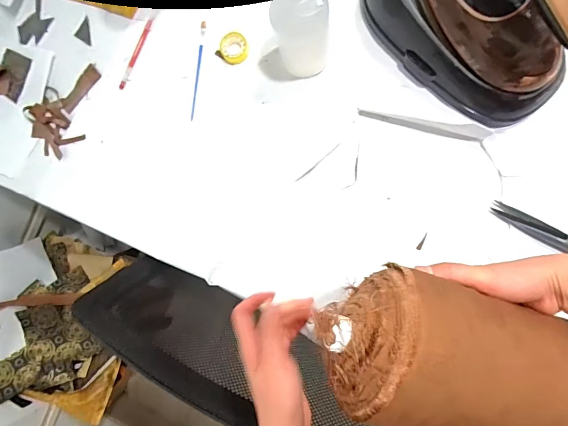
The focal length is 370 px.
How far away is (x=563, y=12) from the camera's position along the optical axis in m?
0.378

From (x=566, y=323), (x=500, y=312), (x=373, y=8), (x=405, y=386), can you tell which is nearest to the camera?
(x=405, y=386)

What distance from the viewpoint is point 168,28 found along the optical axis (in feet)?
2.047

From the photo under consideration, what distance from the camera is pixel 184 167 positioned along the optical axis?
0.605m

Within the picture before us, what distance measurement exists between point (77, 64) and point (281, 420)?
0.653 meters

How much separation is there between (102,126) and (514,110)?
2.108 ft

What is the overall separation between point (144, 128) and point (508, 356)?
582mm

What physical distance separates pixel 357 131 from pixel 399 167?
0.273ft

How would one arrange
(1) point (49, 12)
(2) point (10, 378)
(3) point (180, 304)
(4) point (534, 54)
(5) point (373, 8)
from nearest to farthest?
(4) point (534, 54) < (5) point (373, 8) < (1) point (49, 12) < (2) point (10, 378) < (3) point (180, 304)

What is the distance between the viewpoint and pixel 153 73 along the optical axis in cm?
62.8

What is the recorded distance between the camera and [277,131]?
58.8 centimetres

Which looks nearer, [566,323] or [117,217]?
[566,323]

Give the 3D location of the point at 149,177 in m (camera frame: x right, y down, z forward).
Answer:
(-0.221, -0.058, 0.608)

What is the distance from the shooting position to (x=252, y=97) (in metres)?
0.601

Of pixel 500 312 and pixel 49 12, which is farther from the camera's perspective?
pixel 49 12

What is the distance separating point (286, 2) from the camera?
0.445 meters

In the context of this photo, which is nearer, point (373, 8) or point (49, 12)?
point (373, 8)

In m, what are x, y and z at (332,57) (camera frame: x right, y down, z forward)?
(0.076, -0.245, 0.584)

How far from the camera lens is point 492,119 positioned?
52.8 cm

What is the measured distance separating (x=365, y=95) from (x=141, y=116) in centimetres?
37.1

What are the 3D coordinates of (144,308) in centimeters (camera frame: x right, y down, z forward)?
(-42.7, 29.2, 113.5)

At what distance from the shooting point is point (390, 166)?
1.823ft

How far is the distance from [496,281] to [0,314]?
1.072 metres
